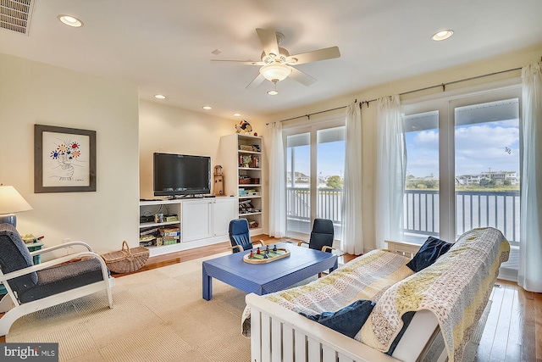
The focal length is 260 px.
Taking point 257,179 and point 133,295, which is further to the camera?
point 257,179

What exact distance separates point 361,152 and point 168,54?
318cm

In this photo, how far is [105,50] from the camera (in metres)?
2.93

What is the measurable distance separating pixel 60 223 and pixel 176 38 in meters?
2.77

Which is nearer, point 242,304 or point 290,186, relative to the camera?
point 242,304

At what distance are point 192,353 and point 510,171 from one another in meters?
4.02

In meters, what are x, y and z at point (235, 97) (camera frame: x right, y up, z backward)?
(-0.62, 1.47, -4.57)

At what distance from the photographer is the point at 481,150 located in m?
3.39

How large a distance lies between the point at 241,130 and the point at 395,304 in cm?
528

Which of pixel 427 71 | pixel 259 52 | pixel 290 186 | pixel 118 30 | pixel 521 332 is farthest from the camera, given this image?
pixel 290 186

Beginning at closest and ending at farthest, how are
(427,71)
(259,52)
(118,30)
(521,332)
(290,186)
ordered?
1. (521,332)
2. (118,30)
3. (259,52)
4. (427,71)
5. (290,186)

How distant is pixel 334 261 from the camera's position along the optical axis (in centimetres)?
300

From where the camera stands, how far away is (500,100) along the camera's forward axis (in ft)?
10.7

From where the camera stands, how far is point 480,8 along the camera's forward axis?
2250 millimetres

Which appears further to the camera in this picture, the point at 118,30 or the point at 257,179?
the point at 257,179

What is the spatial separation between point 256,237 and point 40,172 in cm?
390

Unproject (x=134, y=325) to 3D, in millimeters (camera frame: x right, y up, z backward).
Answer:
(-1203, -1273, -2293)

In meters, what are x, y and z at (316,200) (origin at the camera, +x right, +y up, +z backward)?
(0.90, -0.39, -5.20)

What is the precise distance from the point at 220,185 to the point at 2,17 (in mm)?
4102

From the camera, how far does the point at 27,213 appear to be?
10.4ft

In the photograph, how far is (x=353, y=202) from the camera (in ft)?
14.5

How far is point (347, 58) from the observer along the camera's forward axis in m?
3.17

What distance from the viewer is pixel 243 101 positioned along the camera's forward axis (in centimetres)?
482
